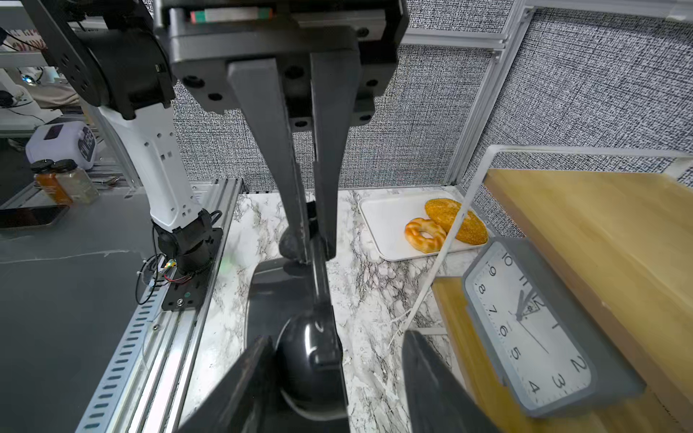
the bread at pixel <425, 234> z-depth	61.9 cm.
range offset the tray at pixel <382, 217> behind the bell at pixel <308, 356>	61.1 cm.
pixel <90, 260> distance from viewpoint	53.8 cm.
